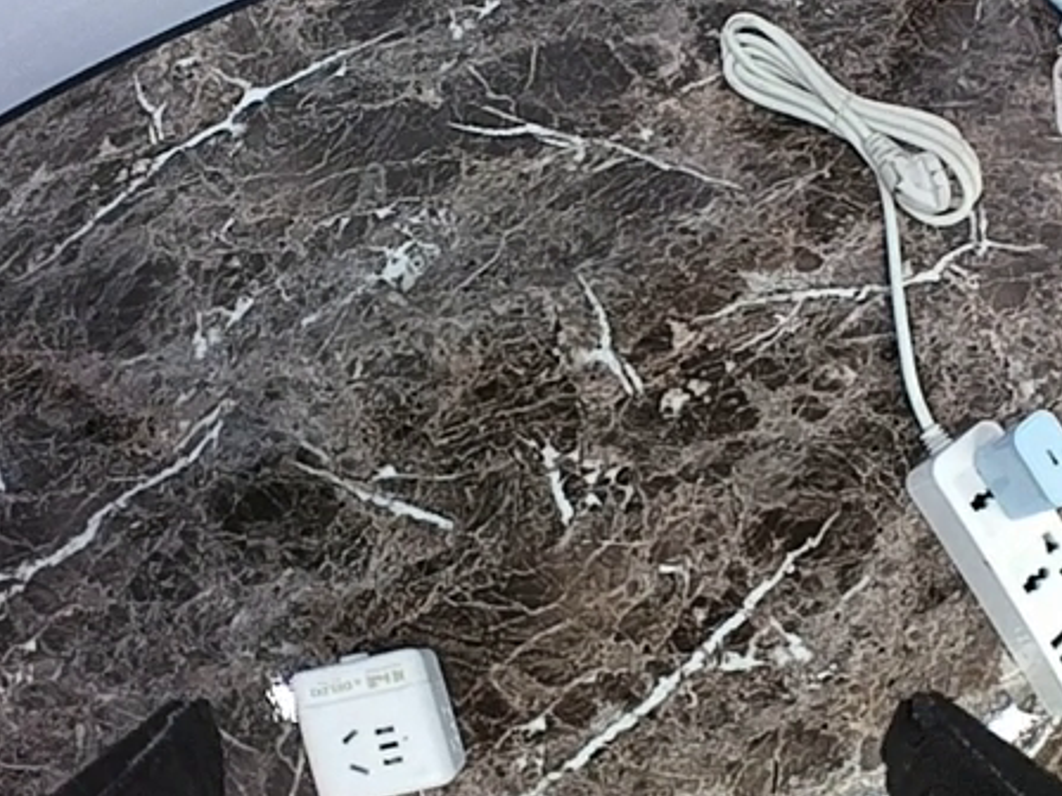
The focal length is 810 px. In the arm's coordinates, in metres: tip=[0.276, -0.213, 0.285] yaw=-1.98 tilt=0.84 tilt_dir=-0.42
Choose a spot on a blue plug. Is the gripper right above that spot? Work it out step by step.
Blue plug: pixel (1034, 470)
Going straight down, the gripper lands at: (553, 695)
Error right in the picture ≈ 0.210 m
Error up in the picture ≈ 0.078 m
Picture right, in the arm's axes = (cos(yaw), sin(yaw)) = (cos(-1.98), sin(-1.98)) = (-0.398, -0.917)
Picture up, in the arm's axes = (-sin(yaw), cos(yaw)) = (0.917, -0.398)
Move = error right * picture right + error up * picture up = 0.210 * (-0.398, -0.917) + 0.078 * (0.917, -0.398) = (-0.012, -0.224) m
New position = tip + move = (0.276, -0.213) + (-0.012, -0.224) = (0.264, -0.437) m
Distance to move = sqrt((-0.012)^2 + (-0.224)^2) = 0.224 m
Lined up (within 0.02 m)? 0.224 >= 0.02, so no
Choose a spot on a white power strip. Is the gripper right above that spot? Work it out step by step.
White power strip: pixel (1034, 583)
Going straight down, the gripper lands at: (553, 695)
Error right in the picture ≈ 0.231 m
Error up in the picture ≈ 0.032 m
Picture right, in the arm's axes = (cos(yaw), sin(yaw)) = (cos(-1.98), sin(-1.98)) = (-0.398, -0.917)
Picture up, in the arm's axes = (-sin(yaw), cos(yaw)) = (0.917, -0.398)
Move = error right * picture right + error up * picture up = 0.231 * (-0.398, -0.917) + 0.032 * (0.917, -0.398) = (-0.063, -0.225) m
New position = tip + move = (0.276, -0.213) + (-0.063, -0.225) = (0.213, -0.438) m
Distance to move = sqrt((-0.063)^2 + (-0.225)^2) = 0.234 m
Lined up (within 0.02 m)? 0.234 >= 0.02, so no
